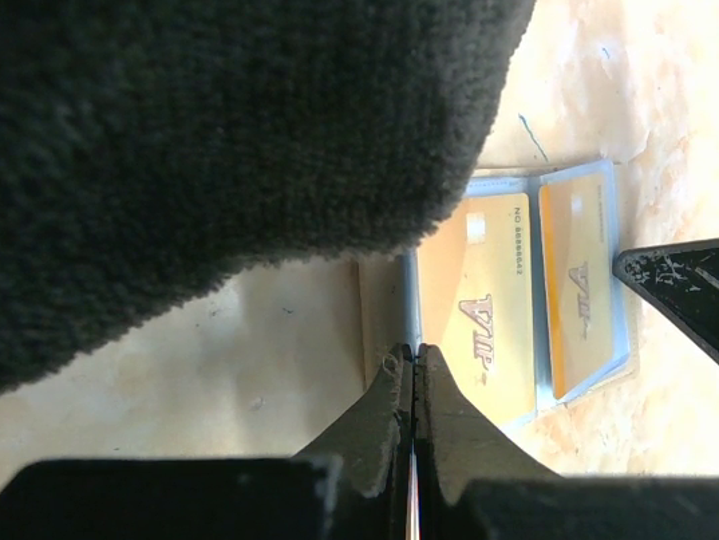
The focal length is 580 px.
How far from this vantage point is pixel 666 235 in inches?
11.56

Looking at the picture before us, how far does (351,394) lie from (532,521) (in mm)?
157

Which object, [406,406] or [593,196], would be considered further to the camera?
[593,196]

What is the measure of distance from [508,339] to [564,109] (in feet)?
0.338

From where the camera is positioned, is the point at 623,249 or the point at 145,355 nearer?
the point at 145,355

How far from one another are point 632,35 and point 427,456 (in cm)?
26.0

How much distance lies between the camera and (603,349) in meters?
0.247

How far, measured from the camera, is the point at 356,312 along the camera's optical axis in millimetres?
185

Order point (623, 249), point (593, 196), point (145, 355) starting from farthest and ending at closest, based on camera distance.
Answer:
point (623, 249), point (593, 196), point (145, 355)

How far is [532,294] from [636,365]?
11.2cm

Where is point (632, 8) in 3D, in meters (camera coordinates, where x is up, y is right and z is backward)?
(0.124, 0.129, -0.264)

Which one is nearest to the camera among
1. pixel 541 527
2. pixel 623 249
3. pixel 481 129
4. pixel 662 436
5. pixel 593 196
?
pixel 541 527

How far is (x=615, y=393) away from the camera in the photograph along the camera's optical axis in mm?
275

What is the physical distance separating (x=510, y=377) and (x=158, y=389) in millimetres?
123

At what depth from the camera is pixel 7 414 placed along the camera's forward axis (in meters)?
0.134

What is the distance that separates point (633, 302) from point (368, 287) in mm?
166

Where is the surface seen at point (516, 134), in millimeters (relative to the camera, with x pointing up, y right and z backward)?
(53, 62, -222)

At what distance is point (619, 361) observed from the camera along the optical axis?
0.258 metres

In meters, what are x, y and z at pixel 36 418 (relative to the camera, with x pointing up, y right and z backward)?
(-0.034, -0.073, -0.137)

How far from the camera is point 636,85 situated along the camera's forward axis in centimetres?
26.9

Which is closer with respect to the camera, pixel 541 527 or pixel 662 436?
pixel 541 527

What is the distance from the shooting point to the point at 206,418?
15.9 centimetres

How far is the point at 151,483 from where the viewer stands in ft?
0.113
